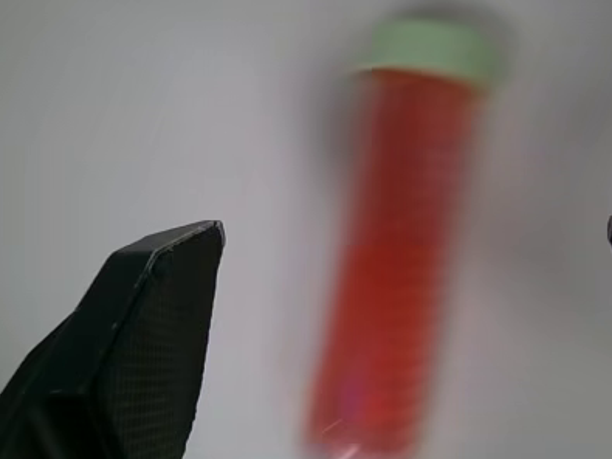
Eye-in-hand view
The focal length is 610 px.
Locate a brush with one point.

No brush in this image

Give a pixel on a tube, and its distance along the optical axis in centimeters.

<403, 269>, 13.8 cm

